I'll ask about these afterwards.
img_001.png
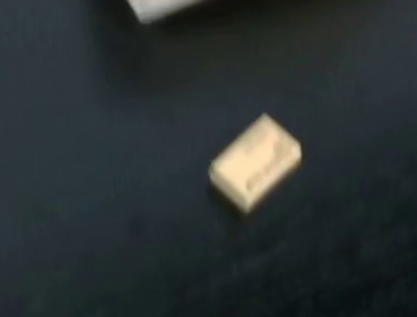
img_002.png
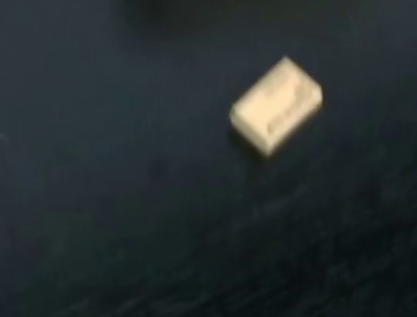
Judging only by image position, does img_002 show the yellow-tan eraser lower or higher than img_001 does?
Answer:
higher
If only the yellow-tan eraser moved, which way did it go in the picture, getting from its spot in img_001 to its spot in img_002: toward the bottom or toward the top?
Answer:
toward the top
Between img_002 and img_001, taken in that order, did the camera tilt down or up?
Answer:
up
